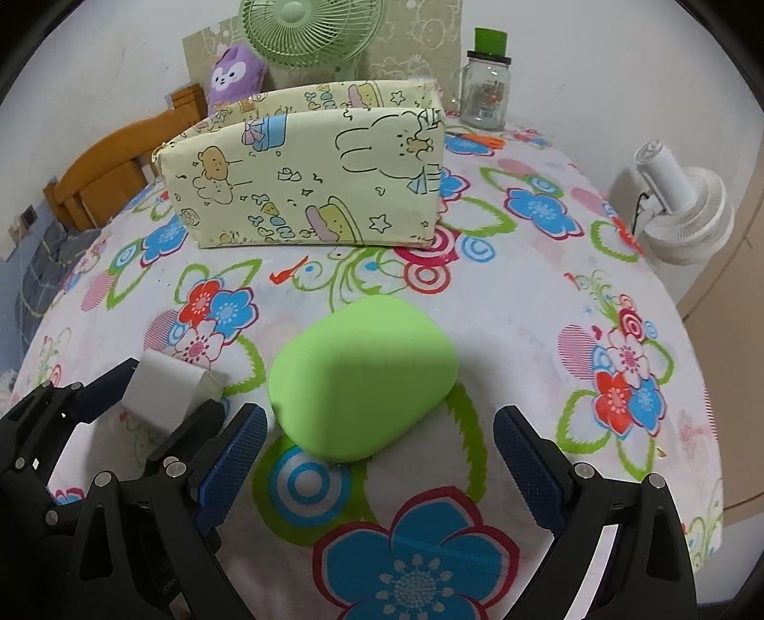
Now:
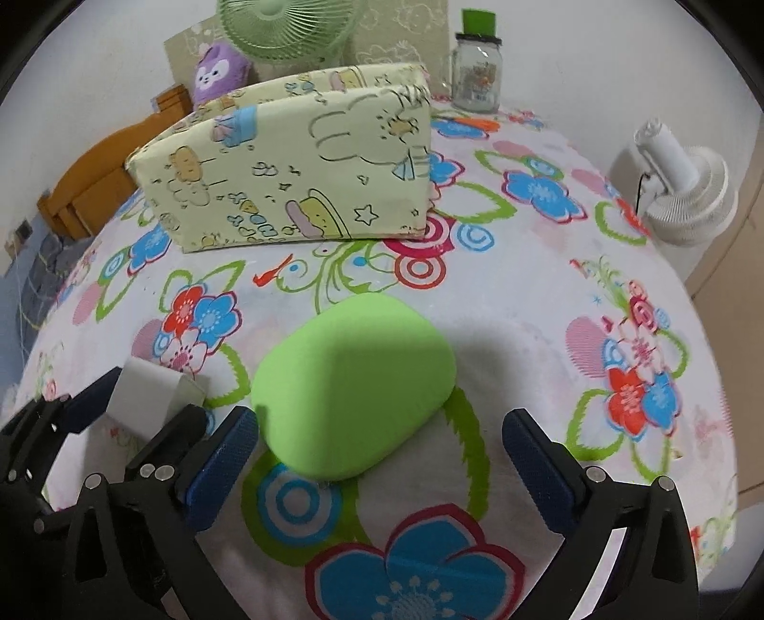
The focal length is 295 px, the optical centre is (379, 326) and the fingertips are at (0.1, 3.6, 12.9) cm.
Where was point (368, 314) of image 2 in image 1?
[378, 315]
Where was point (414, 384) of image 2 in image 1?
[419, 378]
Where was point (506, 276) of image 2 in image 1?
[505, 286]
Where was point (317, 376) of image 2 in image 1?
[331, 368]
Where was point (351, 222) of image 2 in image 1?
[366, 229]
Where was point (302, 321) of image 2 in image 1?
[317, 318]
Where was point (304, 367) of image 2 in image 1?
[317, 361]
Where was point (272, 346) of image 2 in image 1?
[288, 340]
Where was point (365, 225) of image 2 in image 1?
[378, 233]
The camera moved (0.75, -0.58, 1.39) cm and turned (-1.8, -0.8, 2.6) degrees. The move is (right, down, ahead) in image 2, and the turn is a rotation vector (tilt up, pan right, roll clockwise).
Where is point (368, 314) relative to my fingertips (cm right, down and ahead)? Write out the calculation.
In image 1: (378, 315)
Lens distortion: too large to triangulate
Estimated depth: about 14.2 cm
Right of the camera = (x - centre x) * depth / focal length = (368 - 379) * 14.2 / 295 = -0.5 cm
Down from the camera = (y - centre y) * depth / focal length = (314 - 326) * 14.2 / 295 = -0.6 cm
From the fingertips = (right, down, depth) - fingertips = (-0.5, -0.6, 14.2) - (0.1, 3.6, 12.9) = (-0.6, -4.2, 1.3) cm
If I closed now, would that point be between the fingertips? no
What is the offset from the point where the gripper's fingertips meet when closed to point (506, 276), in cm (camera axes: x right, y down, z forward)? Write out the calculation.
In image 1: (505, 286)
Lens distortion: small
With the camera's turn undone = (505, 286) rotated by (1.8, 0.8, -2.6) degrees = (508, 270)
Parallax in y = 270 - 276 = -6 px, too small to triangulate
Estimated depth: about 15.9 cm
Right of the camera: about 7.4 cm
Down from the camera: about -2.9 cm
From the fingertips = (right, down, depth) - fingertips = (7.4, -2.9, 15.9) - (0.1, 3.6, 12.9) = (7.3, -6.5, 3.0) cm
If I closed now, would that point be between the fingertips? no
